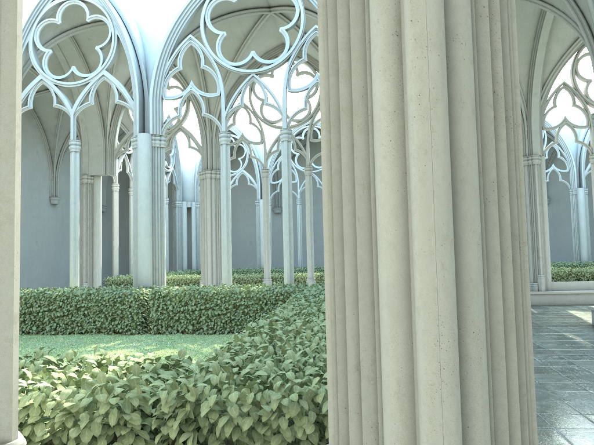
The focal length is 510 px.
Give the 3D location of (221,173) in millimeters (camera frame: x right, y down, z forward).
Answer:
(-1558, -1016, 10667)

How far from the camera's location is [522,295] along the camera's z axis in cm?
175

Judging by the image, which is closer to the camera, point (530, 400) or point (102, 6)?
point (530, 400)

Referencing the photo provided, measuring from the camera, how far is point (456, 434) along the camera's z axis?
4.89 feet

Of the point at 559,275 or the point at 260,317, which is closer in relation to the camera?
the point at 260,317

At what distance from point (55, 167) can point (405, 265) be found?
72.0 ft

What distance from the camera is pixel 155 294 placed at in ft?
31.8

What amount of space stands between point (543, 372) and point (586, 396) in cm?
105

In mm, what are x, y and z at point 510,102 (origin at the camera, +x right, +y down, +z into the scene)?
(736, -416, 1776)

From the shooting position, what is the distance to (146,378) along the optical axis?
8.46 feet

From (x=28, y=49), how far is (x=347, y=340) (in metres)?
12.2

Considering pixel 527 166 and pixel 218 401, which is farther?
pixel 527 166

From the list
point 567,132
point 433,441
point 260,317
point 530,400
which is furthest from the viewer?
point 567,132

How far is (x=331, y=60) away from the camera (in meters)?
1.86

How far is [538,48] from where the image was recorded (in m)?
13.5

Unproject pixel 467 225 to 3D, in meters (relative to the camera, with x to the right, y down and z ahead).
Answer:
(0.53, 0.01, 1.60)

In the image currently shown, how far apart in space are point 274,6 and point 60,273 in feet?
47.9

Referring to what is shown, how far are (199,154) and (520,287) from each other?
2414cm

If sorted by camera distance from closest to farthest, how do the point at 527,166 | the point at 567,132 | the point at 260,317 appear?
the point at 260,317 < the point at 527,166 < the point at 567,132

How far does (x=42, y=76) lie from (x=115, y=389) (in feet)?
35.2

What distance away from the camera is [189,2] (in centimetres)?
1078

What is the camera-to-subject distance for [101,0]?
11.1 m

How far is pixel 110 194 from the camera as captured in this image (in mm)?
25893
